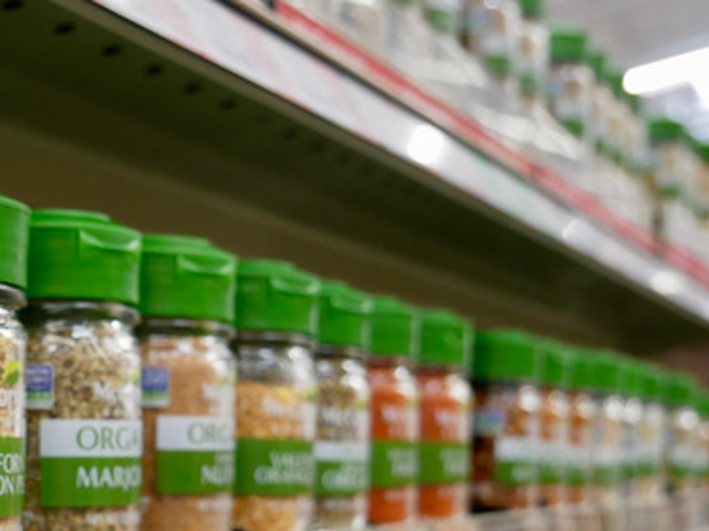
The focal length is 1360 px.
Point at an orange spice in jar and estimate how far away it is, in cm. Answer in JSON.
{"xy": [394, 412], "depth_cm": 55.3}
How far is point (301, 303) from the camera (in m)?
0.487
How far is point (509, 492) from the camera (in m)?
0.664
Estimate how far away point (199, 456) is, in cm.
43.5
